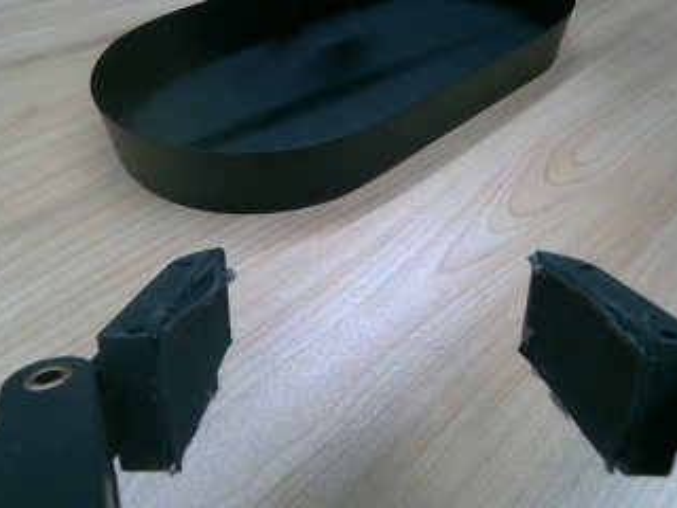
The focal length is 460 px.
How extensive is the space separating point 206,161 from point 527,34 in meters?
0.247

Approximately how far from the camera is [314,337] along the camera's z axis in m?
0.153

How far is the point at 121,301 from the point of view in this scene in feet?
0.530

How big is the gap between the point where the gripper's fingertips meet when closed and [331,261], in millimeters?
62

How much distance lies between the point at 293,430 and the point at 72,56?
0.281 metres

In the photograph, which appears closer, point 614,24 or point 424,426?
point 424,426

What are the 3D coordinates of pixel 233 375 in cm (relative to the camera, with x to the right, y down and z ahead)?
(-3.3, 3.8, 14.3)

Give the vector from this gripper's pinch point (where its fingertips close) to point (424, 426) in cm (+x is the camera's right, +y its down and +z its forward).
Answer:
(1.6, 4.2, 1.9)

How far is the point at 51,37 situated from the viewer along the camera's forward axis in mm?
305

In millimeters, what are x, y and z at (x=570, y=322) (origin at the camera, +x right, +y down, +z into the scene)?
(43, 13, 86)

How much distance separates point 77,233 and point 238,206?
6.5cm

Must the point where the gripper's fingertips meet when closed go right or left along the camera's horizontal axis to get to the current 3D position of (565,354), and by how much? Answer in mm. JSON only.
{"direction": "right", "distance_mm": 35}

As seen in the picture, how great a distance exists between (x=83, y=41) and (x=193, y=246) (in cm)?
21.5

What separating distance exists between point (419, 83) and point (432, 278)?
141 mm

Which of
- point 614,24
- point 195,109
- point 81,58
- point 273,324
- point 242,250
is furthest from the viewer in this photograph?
point 614,24

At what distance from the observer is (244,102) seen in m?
0.245

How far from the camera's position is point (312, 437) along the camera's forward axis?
5.15 inches

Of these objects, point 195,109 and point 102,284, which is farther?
point 195,109

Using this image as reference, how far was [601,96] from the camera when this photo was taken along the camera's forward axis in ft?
0.839

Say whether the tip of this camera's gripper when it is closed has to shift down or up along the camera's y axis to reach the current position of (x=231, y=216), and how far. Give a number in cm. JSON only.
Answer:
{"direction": "up", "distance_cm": 2.3}

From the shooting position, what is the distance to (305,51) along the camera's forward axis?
285 millimetres

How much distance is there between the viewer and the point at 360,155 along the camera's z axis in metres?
0.191

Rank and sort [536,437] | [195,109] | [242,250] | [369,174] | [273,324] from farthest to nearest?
[195,109] → [369,174] → [242,250] → [273,324] → [536,437]

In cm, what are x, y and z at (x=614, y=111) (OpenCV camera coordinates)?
(14.8, -7.6, 24.6)

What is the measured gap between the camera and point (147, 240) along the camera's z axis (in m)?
0.181
